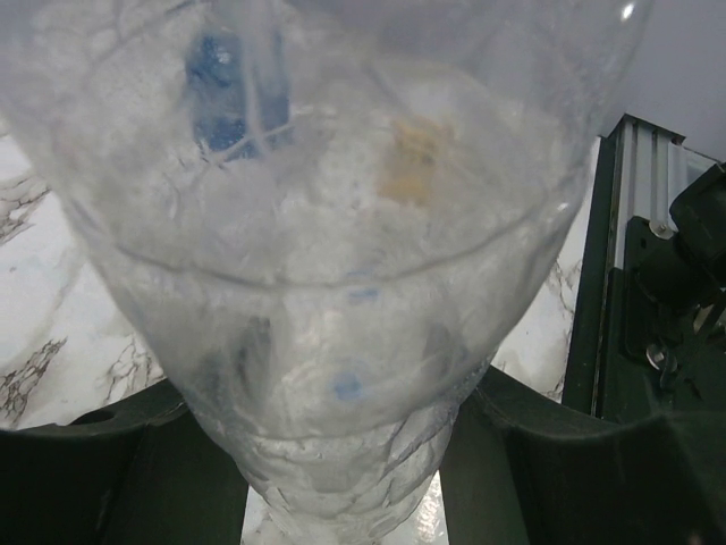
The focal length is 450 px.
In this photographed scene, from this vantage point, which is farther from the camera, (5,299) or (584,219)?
(584,219)

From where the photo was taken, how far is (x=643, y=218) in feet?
1.717

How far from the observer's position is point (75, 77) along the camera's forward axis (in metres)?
0.237

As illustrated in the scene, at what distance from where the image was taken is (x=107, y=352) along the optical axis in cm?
33.0

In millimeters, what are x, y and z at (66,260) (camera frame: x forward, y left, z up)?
(365, 249, 14)

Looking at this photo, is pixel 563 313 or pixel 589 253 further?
pixel 589 253

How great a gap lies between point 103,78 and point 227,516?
0.763ft

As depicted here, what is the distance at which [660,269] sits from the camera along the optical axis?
0.435 m

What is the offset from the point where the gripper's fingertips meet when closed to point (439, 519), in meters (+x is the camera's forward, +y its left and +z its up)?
(0.160, -0.058, -0.150)

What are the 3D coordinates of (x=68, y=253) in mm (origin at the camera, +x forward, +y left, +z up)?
(368, 249, 20)

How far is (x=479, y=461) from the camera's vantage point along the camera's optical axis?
0.261ft

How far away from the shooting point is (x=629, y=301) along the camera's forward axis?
445 mm

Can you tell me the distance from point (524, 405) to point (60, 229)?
423 mm

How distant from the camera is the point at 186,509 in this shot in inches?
3.21

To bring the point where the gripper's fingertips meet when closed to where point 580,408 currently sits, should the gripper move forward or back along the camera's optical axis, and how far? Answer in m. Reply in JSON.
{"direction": "forward", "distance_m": 0.237}

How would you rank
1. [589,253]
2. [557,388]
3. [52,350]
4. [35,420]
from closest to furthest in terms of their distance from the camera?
[35,420] < [52,350] < [557,388] < [589,253]

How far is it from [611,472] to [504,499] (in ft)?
0.089

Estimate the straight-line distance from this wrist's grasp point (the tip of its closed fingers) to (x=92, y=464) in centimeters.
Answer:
9.9

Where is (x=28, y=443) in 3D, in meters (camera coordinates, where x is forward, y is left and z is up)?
(0.044, 0.034, -0.017)

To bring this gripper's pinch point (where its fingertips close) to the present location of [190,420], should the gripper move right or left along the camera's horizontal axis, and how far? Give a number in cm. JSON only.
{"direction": "left", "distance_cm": 2.8}

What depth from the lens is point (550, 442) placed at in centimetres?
4.8

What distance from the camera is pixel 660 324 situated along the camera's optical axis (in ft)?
1.426

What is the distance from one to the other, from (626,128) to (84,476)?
0.755m

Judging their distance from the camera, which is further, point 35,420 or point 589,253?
point 589,253

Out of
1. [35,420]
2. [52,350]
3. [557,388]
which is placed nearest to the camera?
[35,420]

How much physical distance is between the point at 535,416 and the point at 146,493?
0.206 feet

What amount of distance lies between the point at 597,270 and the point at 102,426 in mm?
506
